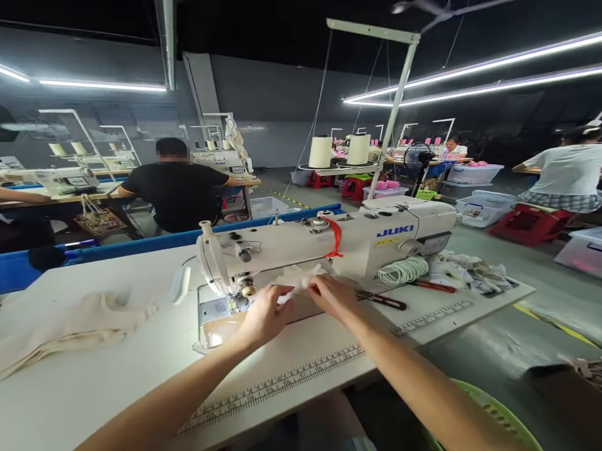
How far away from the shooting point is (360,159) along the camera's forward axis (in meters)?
0.616

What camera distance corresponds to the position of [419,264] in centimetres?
45.7

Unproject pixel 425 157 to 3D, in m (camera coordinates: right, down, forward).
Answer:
(1.477, -1.086, 2.504)

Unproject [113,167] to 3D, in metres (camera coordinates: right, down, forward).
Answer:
(-2.563, -1.057, 2.485)

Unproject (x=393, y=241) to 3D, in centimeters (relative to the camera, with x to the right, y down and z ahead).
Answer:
(18.6, 4.3, 42.1)

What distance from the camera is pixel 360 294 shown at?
439 mm

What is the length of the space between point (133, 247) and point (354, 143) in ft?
2.764

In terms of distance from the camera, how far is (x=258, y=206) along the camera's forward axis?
7.876ft

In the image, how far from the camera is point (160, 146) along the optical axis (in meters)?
1.182

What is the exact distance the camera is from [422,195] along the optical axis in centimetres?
305.3

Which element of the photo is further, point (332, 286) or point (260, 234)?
point (332, 286)

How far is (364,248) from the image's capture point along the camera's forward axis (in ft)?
1.321

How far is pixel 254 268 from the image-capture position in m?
0.321

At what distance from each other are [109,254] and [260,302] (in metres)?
0.641

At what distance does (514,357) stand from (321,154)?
158.9 cm

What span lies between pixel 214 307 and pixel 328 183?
398.6cm

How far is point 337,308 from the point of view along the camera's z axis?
1.163 feet

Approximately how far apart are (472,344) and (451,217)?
3.620ft

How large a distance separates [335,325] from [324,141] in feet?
2.006
